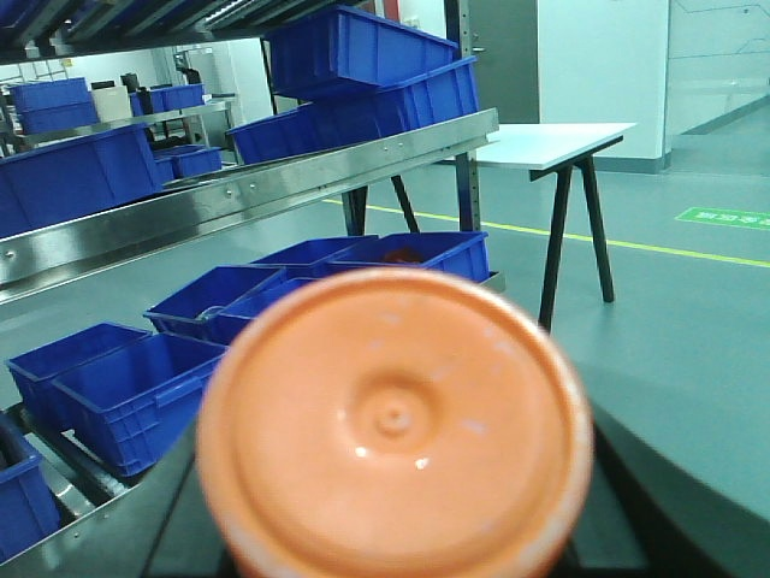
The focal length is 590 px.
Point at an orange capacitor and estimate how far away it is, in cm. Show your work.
Pixel: (394, 426)
Edge pixels: (199, 422), (591, 422)
Apparent size = 591 - 199 = 392 px
Real size: about 5.3 cm
Distance from the camera = focal length * real size / apparent size = 590 * 5.3 / 392 = 8.0 cm
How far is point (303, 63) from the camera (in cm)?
156.0
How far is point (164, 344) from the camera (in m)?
1.61
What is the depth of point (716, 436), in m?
1.54
